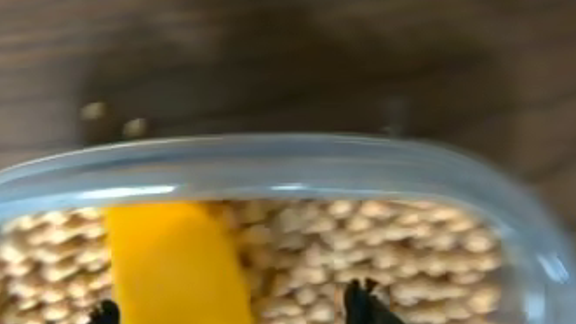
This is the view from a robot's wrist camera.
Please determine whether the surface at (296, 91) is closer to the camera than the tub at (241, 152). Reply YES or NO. NO.
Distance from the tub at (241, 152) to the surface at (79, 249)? 55 millimetres.
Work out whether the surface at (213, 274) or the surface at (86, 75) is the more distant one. The surface at (86, 75).
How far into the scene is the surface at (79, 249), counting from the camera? 144 millimetres.
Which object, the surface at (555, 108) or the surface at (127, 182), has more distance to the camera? The surface at (555, 108).
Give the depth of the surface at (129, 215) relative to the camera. 132 millimetres.
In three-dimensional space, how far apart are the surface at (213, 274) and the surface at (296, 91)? 79 millimetres.
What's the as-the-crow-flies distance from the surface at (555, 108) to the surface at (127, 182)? 137 millimetres.
